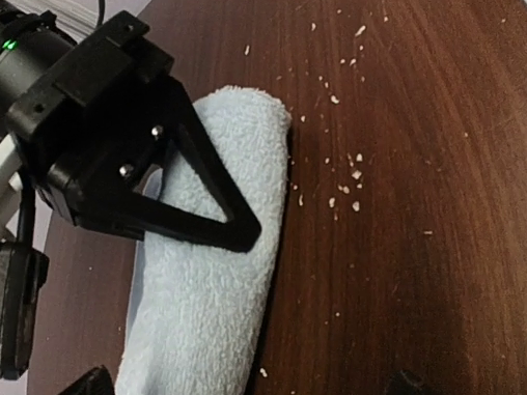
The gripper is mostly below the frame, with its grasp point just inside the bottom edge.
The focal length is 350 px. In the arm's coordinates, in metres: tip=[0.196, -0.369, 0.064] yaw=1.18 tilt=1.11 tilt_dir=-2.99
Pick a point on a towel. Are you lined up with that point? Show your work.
Towel: pixel (198, 301)
Where the gripper would land, going straight down: (342, 384)
Gap right in the image ≈ -0.040 m
Gap up in the image ≈ 0.034 m
Image right, in the arm's axes = (cos(yaw), sin(yaw)) = (cos(1.18), sin(1.18)) = (0.381, 0.925)
Image up, in the arm's axes = (-sin(yaw), cos(yaw)) = (-0.925, 0.381)
Move = gap right × image right + gap up × image up = -0.040 × (0.381, 0.925) + 0.034 × (-0.925, 0.381) = (-0.047, -0.024) m
New position = tip + move = (0.196, -0.369) + (-0.047, -0.024) = (0.149, -0.393) m
Distance to move = √((-0.047)² + (-0.024)²) = 0.053 m
Lined up (within 0.02 m)? 0.053 ≥ 0.02, so no
